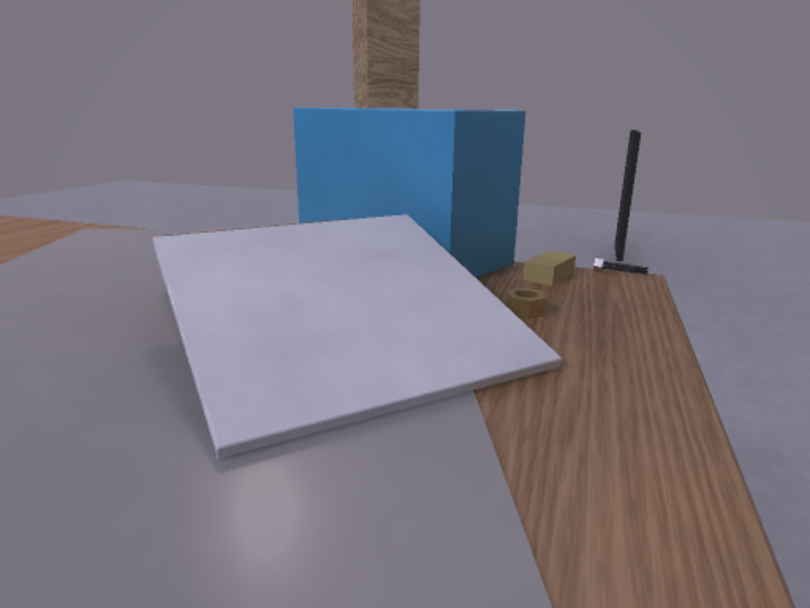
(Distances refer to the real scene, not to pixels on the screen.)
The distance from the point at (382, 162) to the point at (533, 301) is 13.8 centimetres.
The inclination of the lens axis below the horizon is 19°.
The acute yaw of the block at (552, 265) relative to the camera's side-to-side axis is 53°.
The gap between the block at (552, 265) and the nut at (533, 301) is 4.4 centimetres.
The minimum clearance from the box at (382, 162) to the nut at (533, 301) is 4.6 centimetres.
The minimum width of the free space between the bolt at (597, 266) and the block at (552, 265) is 1.3 centimetres.
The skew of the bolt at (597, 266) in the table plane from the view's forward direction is 62°.
